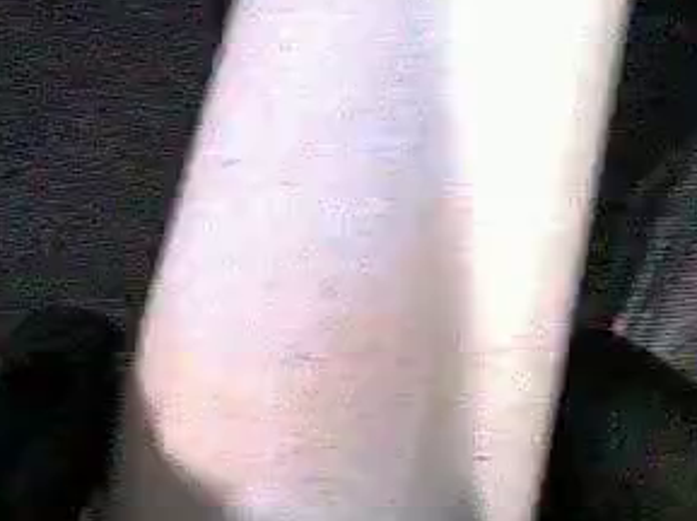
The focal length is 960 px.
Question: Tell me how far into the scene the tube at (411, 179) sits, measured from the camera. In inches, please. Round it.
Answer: 3 in

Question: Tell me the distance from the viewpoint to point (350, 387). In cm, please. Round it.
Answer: 8 cm

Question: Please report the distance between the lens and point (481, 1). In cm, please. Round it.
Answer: 9 cm

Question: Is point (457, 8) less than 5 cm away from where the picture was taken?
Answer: Nope

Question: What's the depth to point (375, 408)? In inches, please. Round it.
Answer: 3 in

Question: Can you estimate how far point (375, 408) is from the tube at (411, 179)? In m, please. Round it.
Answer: 0.02 m

